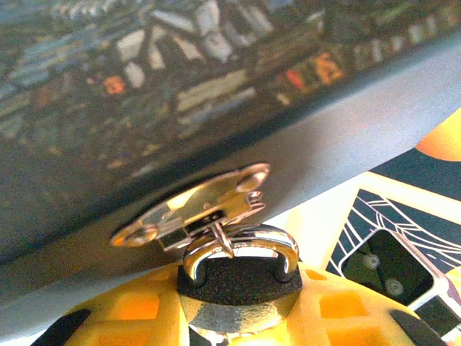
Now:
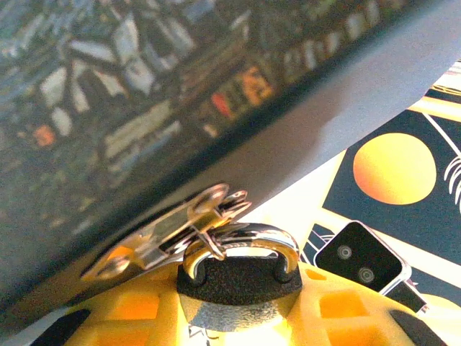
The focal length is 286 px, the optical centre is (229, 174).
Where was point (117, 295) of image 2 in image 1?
moved
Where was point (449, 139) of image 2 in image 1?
out of view
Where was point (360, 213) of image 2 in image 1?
[414, 174]
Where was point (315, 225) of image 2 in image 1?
[361, 190]
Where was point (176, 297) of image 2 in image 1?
moved
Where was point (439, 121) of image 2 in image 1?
out of view
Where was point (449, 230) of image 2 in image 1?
out of view
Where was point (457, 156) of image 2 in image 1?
out of view
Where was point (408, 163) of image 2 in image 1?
out of view
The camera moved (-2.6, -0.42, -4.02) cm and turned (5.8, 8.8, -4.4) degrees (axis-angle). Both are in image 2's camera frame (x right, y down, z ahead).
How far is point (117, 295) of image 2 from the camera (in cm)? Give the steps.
Match in image 1: it moved, so can't triangulate
Estimated depth ≈ 6.8 cm
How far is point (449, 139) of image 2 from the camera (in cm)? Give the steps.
Match in image 1: out of view, so can't triangulate
Estimated depth ≈ 65.7 cm
